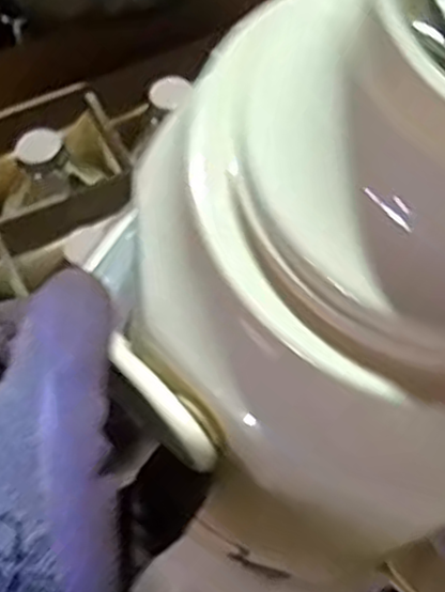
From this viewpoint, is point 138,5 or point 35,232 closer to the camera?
point 35,232

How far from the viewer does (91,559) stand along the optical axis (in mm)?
171

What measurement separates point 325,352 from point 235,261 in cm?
2.8

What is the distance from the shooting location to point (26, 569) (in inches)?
6.43

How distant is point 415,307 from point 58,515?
0.087 m

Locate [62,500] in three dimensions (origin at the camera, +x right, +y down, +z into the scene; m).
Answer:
(-0.035, 0.045, 0.172)

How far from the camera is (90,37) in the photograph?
3.283 ft

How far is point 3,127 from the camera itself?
2.971ft

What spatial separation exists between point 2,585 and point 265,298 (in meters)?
0.081

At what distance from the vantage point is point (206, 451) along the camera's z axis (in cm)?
19.4

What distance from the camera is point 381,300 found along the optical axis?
15.6cm

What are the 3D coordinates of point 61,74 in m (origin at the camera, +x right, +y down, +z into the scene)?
(-0.198, -0.271, 1.021)

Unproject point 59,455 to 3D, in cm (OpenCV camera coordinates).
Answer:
(-3.6, 3.6, 17.7)

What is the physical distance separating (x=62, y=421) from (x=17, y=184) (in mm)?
701

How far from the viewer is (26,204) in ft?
2.764

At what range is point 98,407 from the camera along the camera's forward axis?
0.193 m

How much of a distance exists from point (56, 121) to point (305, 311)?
798 mm

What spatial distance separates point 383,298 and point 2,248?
0.660 metres

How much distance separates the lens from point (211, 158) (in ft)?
0.582
